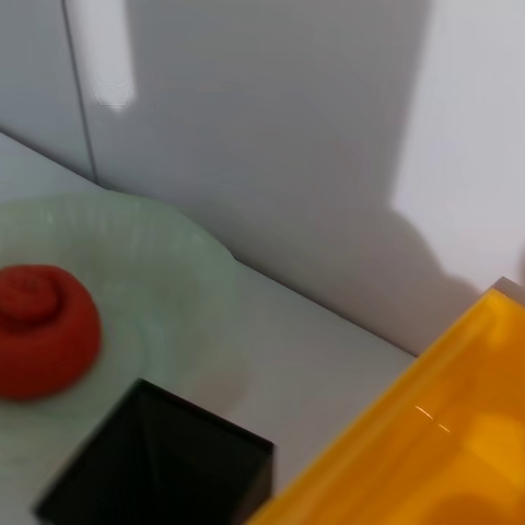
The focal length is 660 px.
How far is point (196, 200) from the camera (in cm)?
52.3
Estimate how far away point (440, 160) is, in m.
0.376
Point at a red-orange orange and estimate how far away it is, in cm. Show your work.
Position in the image: (25, 330)
Edge pixels: (25, 265), (25, 400)
Span in the image = 400 − 265 = 135 px
True span ≈ 8.3 cm
Distance from the camera = focal length × true span / span in the image = 660 × 8.3 / 135 = 40.6 cm
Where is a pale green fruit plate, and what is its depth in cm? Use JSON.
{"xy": [159, 264], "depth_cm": 48.0}
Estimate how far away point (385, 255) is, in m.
0.444
